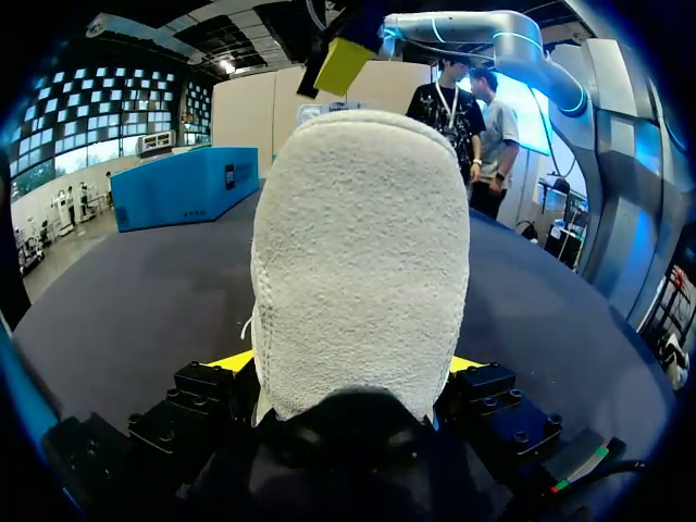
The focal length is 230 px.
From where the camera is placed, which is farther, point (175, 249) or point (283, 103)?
point (283, 103)

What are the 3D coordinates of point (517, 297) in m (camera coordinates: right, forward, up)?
(0.186, 0.198, -0.034)

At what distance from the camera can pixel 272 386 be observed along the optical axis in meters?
0.061

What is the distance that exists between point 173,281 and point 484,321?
309 millimetres

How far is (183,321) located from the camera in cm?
14.9

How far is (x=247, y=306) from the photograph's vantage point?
0.580 feet

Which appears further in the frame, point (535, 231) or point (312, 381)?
point (535, 231)

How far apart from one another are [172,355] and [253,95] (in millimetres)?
2717

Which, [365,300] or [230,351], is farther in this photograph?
[230,351]

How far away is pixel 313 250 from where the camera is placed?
0.174 ft

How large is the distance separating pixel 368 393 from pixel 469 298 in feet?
0.589

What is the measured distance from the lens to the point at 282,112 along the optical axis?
1928mm

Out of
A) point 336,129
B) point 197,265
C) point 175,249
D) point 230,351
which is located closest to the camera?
point 336,129

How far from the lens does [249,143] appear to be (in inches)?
82.70

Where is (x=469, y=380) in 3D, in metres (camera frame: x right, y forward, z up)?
(0.043, 0.064, -0.039)

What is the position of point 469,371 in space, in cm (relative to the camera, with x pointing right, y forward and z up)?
(4.6, 7.0, -3.9)

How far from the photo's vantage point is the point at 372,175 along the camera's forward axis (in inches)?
1.96

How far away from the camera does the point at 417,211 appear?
0.052 m

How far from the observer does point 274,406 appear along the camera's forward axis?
63 mm

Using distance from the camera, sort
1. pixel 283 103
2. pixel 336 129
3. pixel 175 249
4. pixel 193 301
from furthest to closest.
pixel 283 103 → pixel 175 249 → pixel 193 301 → pixel 336 129

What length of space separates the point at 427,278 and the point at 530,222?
3.182m

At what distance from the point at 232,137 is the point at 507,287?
109.40 inches

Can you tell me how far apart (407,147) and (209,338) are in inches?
6.54
